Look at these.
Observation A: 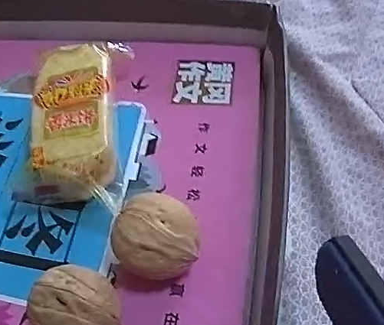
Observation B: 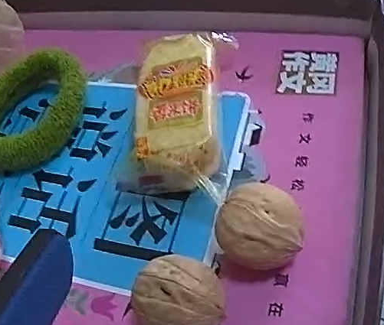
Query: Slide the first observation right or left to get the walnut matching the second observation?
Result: Right.
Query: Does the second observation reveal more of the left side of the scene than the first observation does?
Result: Yes.
